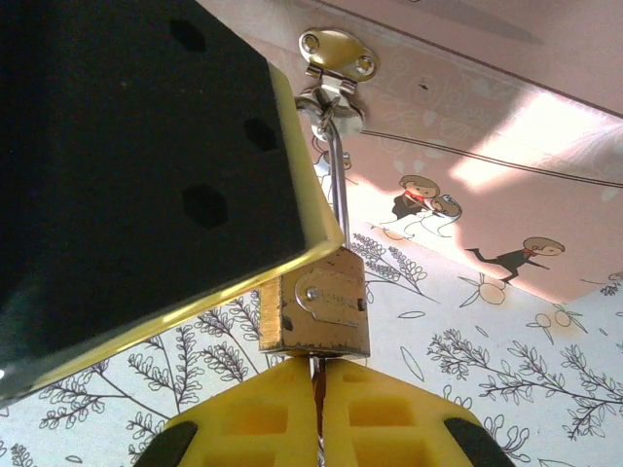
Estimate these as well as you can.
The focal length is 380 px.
Q1. For this image, is the spot at pixel <601, 290> less than 8 cm away from the camera? Format: JSON
A1. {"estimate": false}

Q2. Can you tell if the spot at pixel <576, 216> is closer to the camera than the spot at pixel <128, 230>? Format: JSON
A2. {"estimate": false}

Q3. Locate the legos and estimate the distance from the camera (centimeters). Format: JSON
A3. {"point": null, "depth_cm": null}

Q4. From this vantage point, how far off is the padlock in centimeters? Format: JSON
A4. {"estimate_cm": 7.8}

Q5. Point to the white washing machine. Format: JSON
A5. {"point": null}

